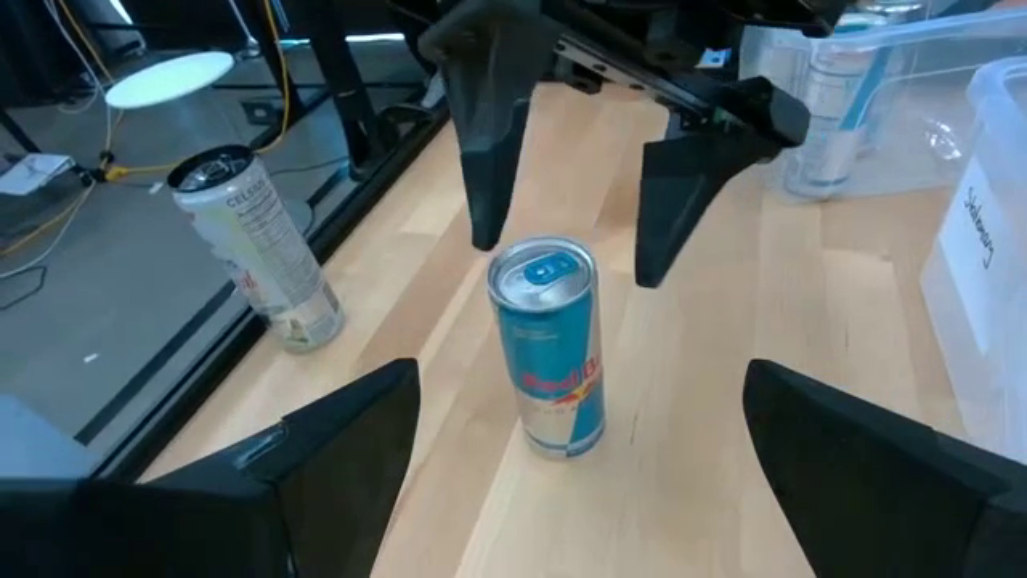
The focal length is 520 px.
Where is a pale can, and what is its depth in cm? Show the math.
Pixel: (259, 248)
Edge pixels: (202, 153), (312, 349)
Size in pixels = √((312 − 202)² + (349 − 153)²) = 225 px
Actual size ≈ 16.0 cm
Distance = focal length × actual size ÷ size in pixels = 520 × 16.0 ÷ 225 = 37.0 cm
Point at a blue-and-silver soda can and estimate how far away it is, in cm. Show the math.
Pixel: (549, 344)
Edge pixels: (503, 349), (601, 344)
Size in pixels = √((601 − 503)² + (349 − 344)²) = 98 px
Actual size ≈ 4.9 cm
Distance = focal length × actual size ÷ size in pixels = 520 × 4.9 ÷ 98 = 26.0 cm
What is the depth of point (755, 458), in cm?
30.2
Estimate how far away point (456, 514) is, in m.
0.30
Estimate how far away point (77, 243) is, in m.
2.34
